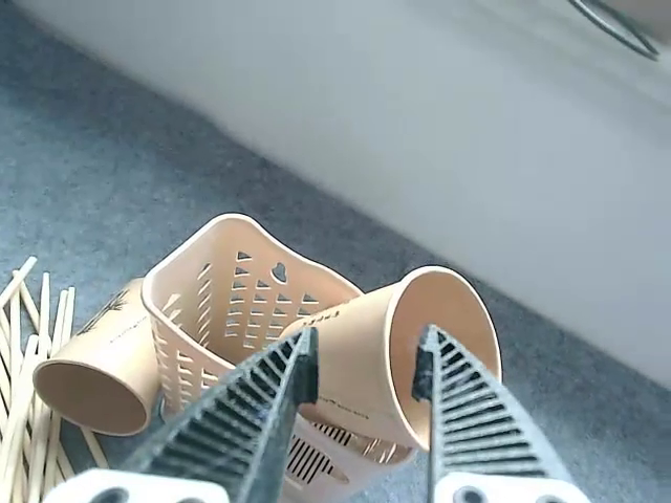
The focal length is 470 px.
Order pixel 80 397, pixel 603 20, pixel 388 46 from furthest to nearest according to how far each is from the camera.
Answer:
pixel 388 46, pixel 80 397, pixel 603 20

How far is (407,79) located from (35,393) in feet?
1.195

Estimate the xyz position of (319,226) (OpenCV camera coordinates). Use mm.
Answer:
(-29, -26, 486)

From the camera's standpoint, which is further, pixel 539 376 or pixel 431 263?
pixel 431 263

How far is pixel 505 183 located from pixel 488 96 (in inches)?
3.20

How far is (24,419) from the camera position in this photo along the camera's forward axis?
0.296 m

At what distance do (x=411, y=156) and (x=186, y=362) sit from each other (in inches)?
11.54

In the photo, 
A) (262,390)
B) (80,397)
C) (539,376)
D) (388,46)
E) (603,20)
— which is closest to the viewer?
(262,390)

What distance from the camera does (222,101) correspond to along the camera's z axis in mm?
515

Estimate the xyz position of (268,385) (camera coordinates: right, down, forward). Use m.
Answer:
(-0.017, 0.030, 0.105)

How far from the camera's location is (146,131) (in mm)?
501

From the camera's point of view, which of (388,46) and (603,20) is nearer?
(603,20)

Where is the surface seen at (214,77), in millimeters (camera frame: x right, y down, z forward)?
(-140, -185, 500)

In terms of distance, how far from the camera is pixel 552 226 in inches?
16.82

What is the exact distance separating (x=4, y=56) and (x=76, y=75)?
0.079 meters

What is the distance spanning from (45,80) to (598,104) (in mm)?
538

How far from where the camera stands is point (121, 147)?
1.568 ft

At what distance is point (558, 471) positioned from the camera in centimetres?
8.0

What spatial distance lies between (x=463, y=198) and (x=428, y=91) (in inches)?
4.24

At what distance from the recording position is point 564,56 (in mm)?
327

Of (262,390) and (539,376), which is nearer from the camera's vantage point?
(262,390)

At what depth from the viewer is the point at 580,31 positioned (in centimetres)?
29.9

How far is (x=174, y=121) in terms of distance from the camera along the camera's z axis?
20.58 inches
